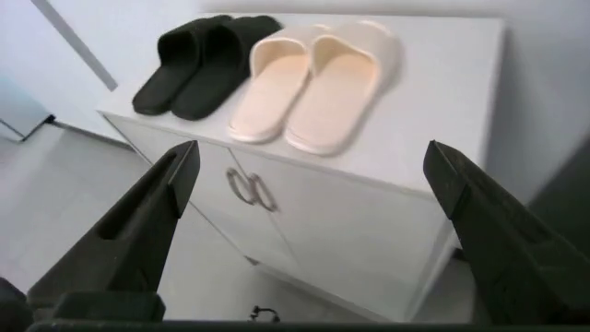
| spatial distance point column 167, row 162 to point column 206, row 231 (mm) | 1123 |
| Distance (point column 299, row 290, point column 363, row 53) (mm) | 840 |
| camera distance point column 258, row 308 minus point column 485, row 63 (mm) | 625 |
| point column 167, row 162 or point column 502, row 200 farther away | point column 167, row 162 |
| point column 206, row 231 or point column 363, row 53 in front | point column 363, row 53 |
